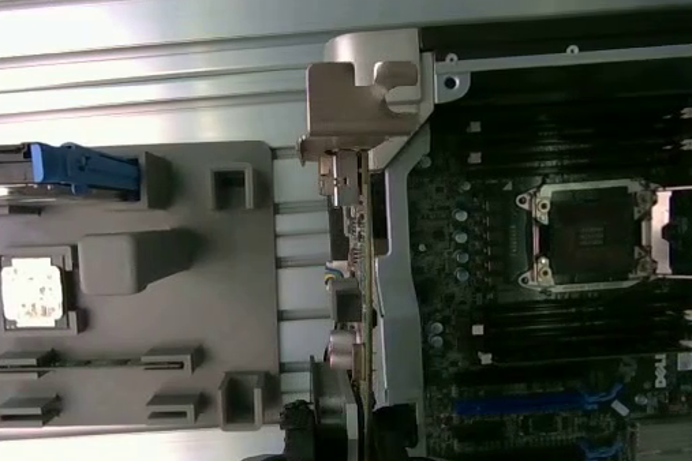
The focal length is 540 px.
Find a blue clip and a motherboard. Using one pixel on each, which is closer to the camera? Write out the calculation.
Blue clip: at (74, 165), depth ≈ 25.3 cm
Motherboard: at (580, 227), depth ≈ 37.0 cm
Depths: 25.3 < 37.0
Answer: blue clip
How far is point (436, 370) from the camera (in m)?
0.384
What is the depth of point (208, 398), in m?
0.401
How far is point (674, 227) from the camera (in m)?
0.372
